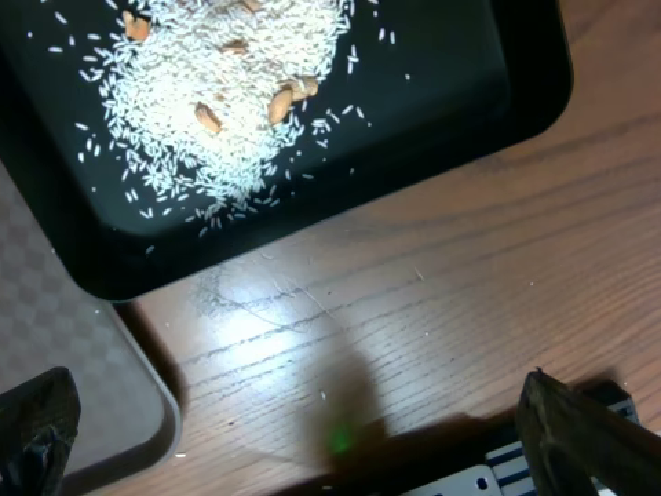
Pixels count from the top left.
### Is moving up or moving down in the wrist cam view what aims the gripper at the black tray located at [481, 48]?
Up

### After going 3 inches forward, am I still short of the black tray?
Yep

